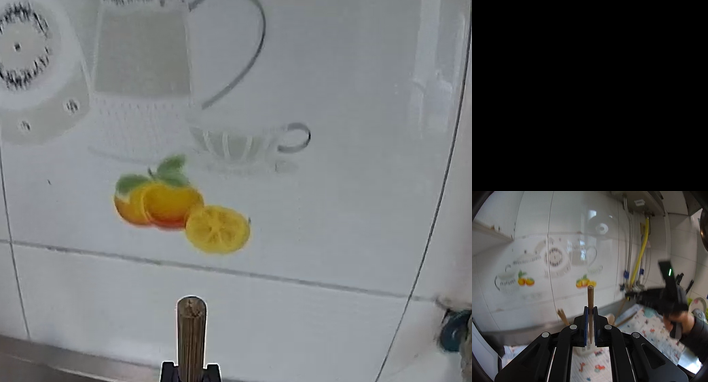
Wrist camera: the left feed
What is the distance between the camera and point <376, 352>? Report lengths in mm.
Answer:
320
What is the distance between the camera and point <353, 105>? Report lengths in mm.
Answer:
261
What is the distance between the camera and point <385, 363>? Report lengths in mm.
Answer:
323
What is the distance between the camera and point <96, 287>? Report lengths in mm.
Answer:
324
What is the distance between the camera and point <63, 85>? Report lengths in mm.
Answer:
272
What is the distance between the camera and point <247, 308>? Report lengths in mm.
Answer:
317
